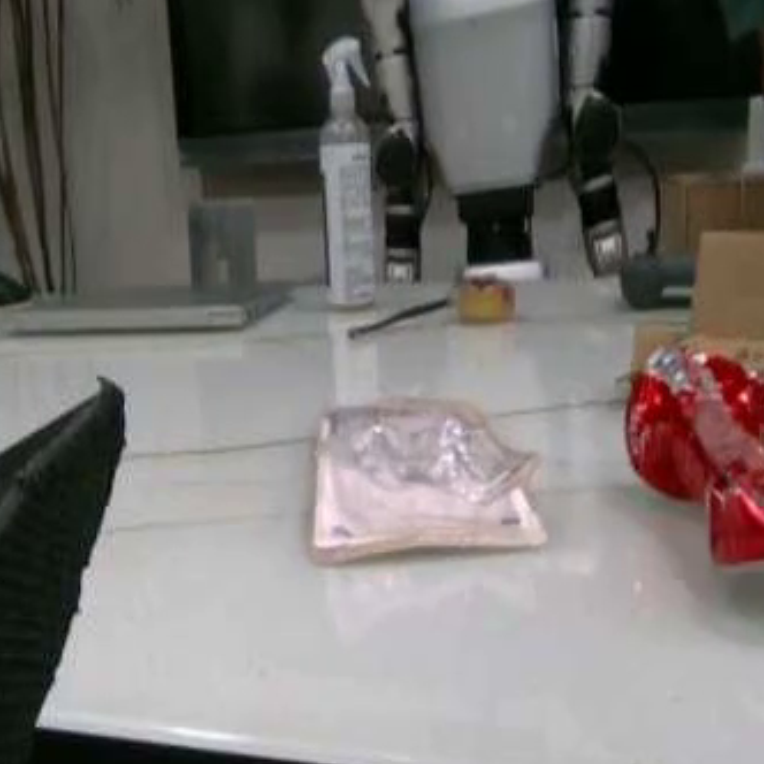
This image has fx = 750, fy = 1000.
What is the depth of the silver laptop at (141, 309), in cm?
84.8
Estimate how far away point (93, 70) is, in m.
2.765
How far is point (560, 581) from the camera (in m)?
0.311
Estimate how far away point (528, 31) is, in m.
0.987
